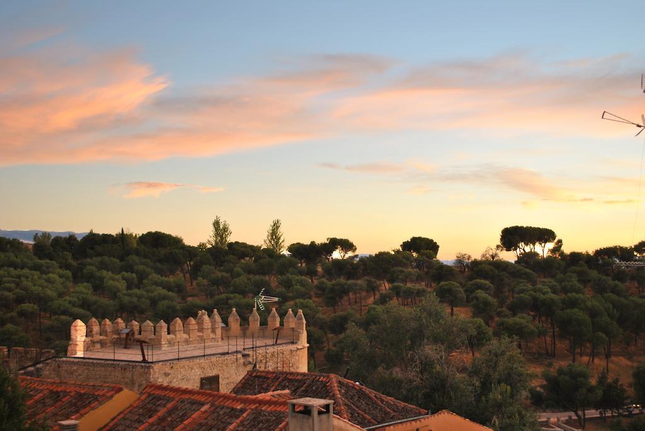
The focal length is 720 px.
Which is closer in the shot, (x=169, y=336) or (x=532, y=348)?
(x=169, y=336)

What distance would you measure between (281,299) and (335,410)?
4301 centimetres

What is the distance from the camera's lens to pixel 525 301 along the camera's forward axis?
61.9m

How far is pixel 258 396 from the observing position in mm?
18922

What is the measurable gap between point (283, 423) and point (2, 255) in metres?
59.7

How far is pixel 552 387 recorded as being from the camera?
47.1m

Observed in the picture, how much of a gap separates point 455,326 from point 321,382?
17.2 m

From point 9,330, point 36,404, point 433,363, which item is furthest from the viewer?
point 9,330

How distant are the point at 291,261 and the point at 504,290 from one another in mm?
22777

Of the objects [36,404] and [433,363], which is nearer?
[36,404]

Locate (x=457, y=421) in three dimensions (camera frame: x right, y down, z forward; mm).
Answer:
(3611, 5504, 19141)

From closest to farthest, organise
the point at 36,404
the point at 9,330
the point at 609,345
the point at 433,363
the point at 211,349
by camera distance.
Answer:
the point at 36,404 < the point at 211,349 < the point at 433,363 < the point at 9,330 < the point at 609,345

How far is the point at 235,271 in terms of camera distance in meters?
71.8

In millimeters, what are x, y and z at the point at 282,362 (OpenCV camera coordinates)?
(-1509, 5559, 27016)

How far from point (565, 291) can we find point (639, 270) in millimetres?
10384

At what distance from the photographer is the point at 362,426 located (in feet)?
63.6

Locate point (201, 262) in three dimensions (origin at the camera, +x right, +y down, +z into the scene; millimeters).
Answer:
(-13273, 5129, 78812)

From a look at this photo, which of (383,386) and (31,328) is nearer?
(383,386)

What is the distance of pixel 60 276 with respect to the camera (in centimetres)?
6475

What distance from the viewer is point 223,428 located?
683 inches

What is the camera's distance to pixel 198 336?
1086 inches

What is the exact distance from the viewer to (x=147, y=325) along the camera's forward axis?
25562 mm

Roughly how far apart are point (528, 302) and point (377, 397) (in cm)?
4317
